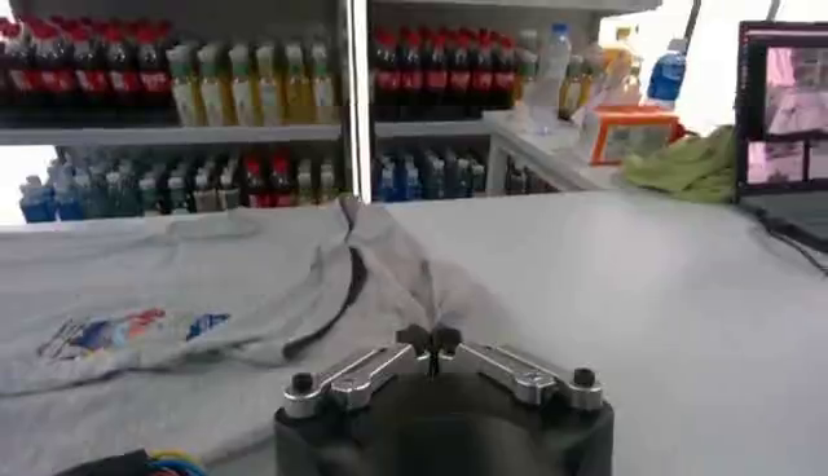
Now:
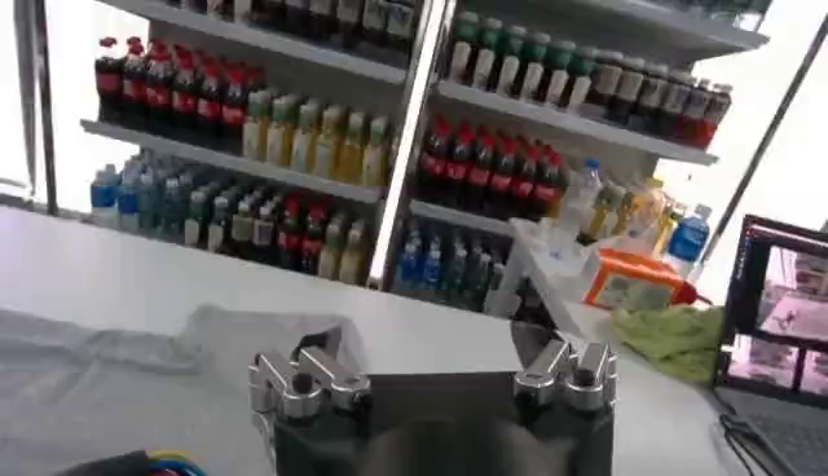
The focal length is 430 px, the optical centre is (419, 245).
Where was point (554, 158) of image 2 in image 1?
[506, 41]
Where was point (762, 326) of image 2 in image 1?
[771, 129]
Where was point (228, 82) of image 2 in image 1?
[136, 44]
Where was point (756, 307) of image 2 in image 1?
[762, 112]
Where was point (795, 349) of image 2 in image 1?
[801, 144]
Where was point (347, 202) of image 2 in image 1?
[309, 145]
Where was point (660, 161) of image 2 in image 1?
[602, 22]
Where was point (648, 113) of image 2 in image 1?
out of view
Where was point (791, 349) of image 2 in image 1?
[798, 145]
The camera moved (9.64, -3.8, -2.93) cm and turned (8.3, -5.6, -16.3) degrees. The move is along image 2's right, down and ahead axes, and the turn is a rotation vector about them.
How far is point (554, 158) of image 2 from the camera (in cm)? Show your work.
Same point in image 1: (506, 41)
Lens distortion: small
With the camera's turn undone = (506, 41) rotated by (-8.3, 5.6, 16.3) degrees = (589, 144)
Shift in x = 589 - 554 = 35 px
Pixels from centre = 589 - 419 = 170 px
Depth = (focal length · move right - pixels from centre · move ahead) / shift = (430 · 9.64 - 170 · (-2.93)) / 35 = (4145.2 - (-498.1)) / 35 = 4643.3 / 35 = 132.7 cm
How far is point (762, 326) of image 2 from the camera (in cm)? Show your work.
Same point in image 1: (771, 129)
Lens distortion: small
With the camera's turn undone = (771, 129) rotated by (-8.3, 5.6, 16.3) degrees = (854, 302)
Shift in x = 854 - 762 = 92 px
Pixels from centre = 854 - 419 = 435 px
Depth = (focal length · move right - pixels from centre · move ahead) / shift = (430 · 9.64 - 435 · (-2.93)) / 92 = (4145.2 - (-1274.55)) / 92 = 5419.75 / 92 = 58.9 cm
